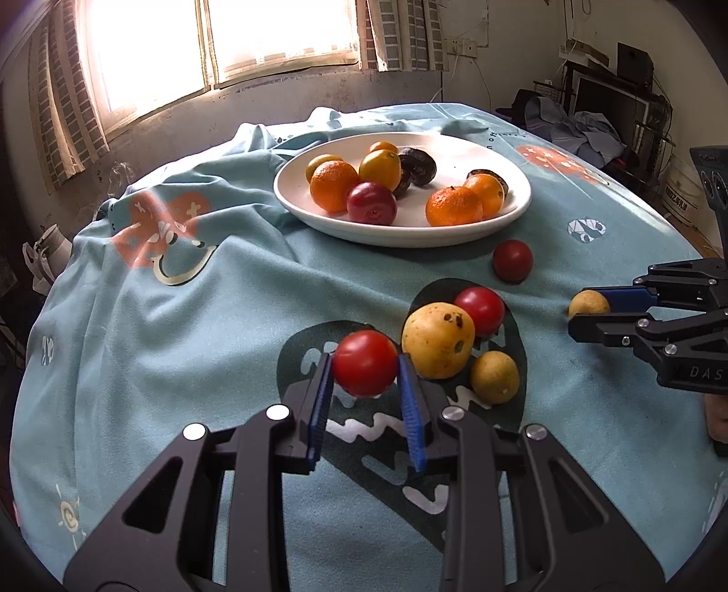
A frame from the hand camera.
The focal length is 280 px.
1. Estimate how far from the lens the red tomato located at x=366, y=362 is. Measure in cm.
11.1 cm
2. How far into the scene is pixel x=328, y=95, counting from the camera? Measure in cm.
87.4 cm
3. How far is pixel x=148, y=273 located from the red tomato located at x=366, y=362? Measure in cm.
22.2 cm
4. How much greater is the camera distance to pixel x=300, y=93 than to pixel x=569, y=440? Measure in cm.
72.9 cm
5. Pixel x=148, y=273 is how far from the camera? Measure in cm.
20.0 cm
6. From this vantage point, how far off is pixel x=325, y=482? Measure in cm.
10.6 cm
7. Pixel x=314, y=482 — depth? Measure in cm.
10.6 cm
